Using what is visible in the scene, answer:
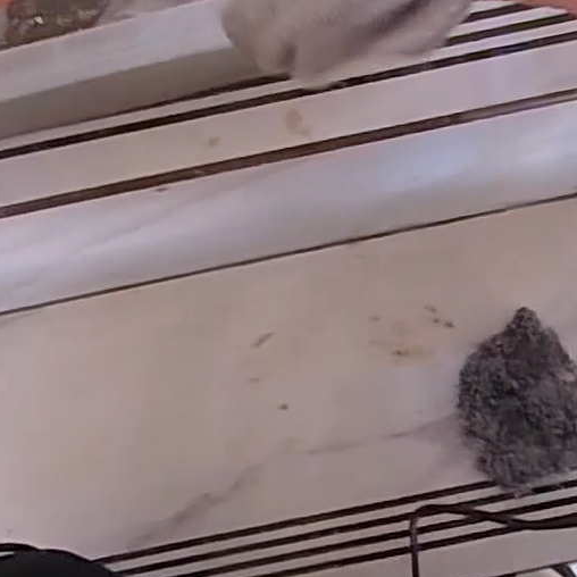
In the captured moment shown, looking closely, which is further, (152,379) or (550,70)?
(152,379)

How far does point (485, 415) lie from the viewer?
54.0 cm

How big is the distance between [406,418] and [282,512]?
117 millimetres

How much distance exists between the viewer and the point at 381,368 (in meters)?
0.57

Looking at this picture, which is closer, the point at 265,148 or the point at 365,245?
the point at 265,148

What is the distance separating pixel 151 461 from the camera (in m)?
0.57

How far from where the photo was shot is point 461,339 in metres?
0.57

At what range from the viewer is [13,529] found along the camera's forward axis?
0.57 metres

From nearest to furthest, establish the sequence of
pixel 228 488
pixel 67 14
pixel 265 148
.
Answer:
pixel 67 14, pixel 265 148, pixel 228 488

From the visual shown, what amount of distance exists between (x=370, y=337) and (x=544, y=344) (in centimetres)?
12.8

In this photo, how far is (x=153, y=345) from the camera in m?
0.57

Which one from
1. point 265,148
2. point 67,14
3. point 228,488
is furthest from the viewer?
point 228,488

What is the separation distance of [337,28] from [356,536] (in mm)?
373

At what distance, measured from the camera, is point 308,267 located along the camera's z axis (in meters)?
0.56

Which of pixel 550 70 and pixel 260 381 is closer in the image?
pixel 550 70

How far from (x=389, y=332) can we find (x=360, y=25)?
1.139 feet

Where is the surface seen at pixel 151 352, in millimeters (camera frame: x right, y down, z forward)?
(-106, 50, 575)

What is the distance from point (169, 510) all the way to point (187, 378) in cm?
9.8

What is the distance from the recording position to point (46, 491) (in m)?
0.57

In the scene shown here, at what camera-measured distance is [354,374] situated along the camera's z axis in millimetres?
569

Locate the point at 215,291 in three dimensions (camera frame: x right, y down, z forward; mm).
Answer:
(-56, 2, 568)

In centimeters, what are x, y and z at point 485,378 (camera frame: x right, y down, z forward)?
(14.6, 6.7, 54.2)

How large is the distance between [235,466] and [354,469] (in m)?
0.09
